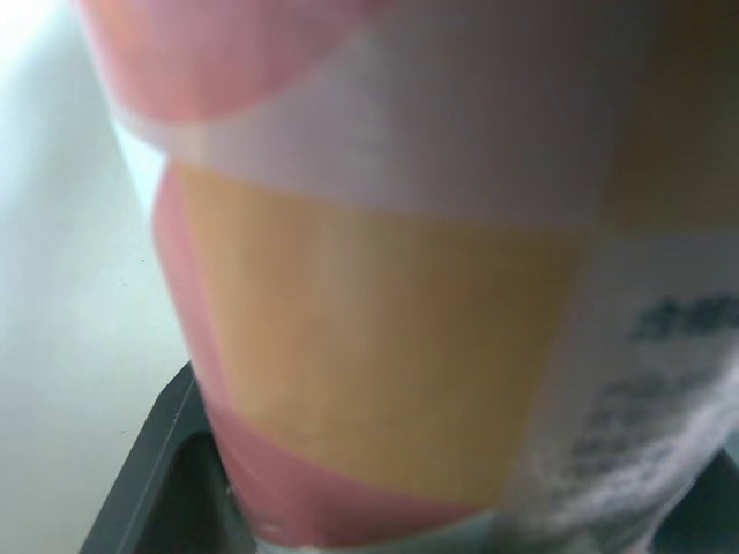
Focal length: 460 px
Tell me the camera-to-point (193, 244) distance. Roughly 6.0 cm.
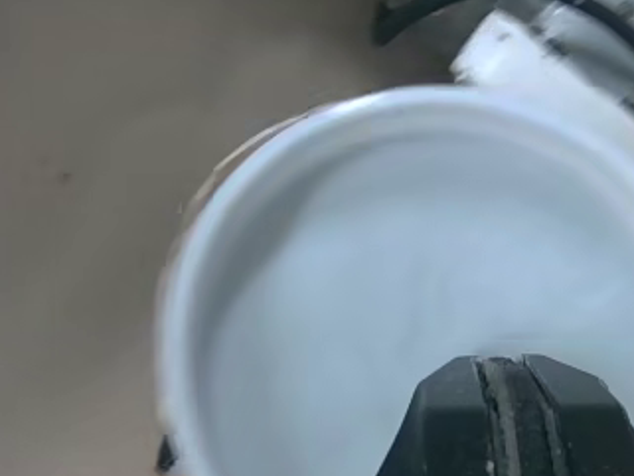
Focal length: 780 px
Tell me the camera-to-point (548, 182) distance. Roughly 9.8 cm.
